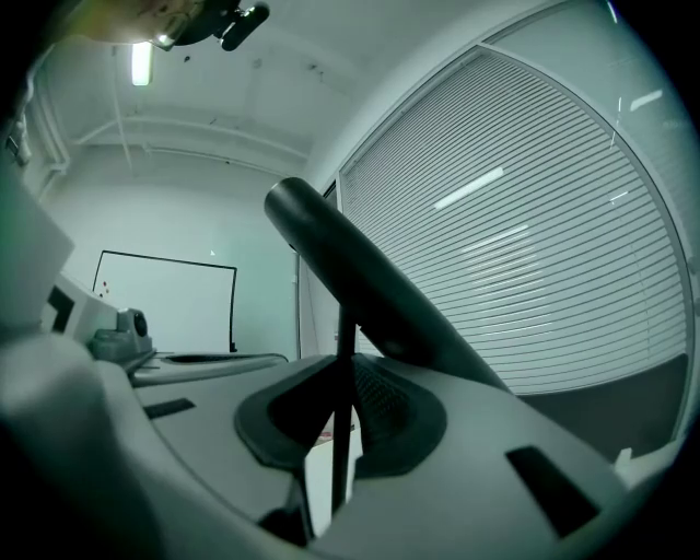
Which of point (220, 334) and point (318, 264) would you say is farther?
point (220, 334)

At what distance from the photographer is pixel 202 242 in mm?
1323

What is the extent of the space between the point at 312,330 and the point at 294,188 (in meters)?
1.863

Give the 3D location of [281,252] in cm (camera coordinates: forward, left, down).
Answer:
(174.5, 76.4, -27.2)

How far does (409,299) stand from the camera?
100 mm

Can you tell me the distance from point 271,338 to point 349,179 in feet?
4.917

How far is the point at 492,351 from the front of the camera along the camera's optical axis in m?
0.365

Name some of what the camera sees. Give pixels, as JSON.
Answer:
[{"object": "thin stem", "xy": [341, 421]}]

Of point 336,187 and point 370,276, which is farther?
point 336,187

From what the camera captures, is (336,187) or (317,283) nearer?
(336,187)

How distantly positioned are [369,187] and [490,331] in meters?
0.894

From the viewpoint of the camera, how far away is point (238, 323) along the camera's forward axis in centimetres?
130.2

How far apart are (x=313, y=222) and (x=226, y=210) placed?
211.0cm

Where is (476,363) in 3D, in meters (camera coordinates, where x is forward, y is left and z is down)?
(0.086, -0.083, 0.057)

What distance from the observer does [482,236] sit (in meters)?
0.422

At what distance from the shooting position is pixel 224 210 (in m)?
1.534

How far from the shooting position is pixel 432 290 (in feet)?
1.806

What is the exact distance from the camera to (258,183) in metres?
1.885
